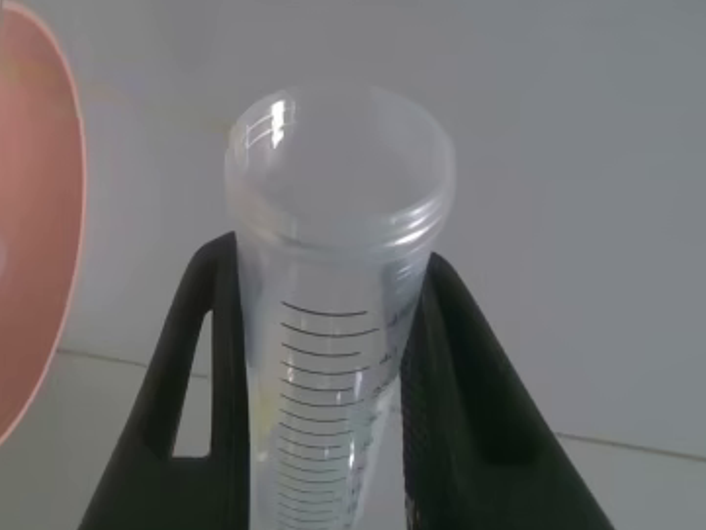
Is distance camera to the pink bowl seen at (16, 321) smaller than 530 mm? Return a boolean.

True

How far does the graduated test tube seen at (333, 321) lie from the point of view of this shot? No need to be exact.

107 mm

Next, the distance between the pink bowl seen at (16, 321) and the graduated test tube seen at (333, 321). No need to be exact.

190 mm

Which is closer: the surface at (149, 110), the surface at (660, 362)?

The surface at (149, 110)

Tell me the distance from the camera to the surface at (669, 128). No need to be exact.

329 mm

What's the camera's distance to the surface at (656, 124)? No need to be exact.

327 mm

Guess how far the surface at (73, 489) is from the lens. No need to be exact.

484 mm

depth of the surface at (73, 255)
No need to be exact.

256 mm

